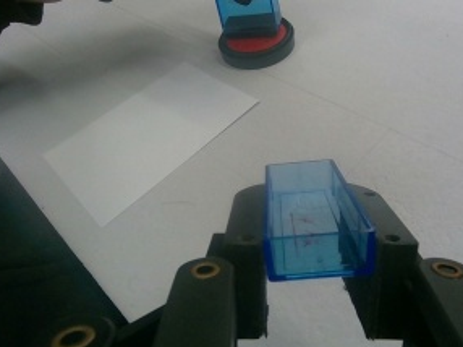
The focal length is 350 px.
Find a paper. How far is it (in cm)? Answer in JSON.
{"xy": [112, 161], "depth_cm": 26.6}
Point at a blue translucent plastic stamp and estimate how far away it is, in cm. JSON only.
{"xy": [258, 36], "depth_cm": 30.8}
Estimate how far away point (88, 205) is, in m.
0.24
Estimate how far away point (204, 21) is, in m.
0.37
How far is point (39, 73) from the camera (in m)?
0.36
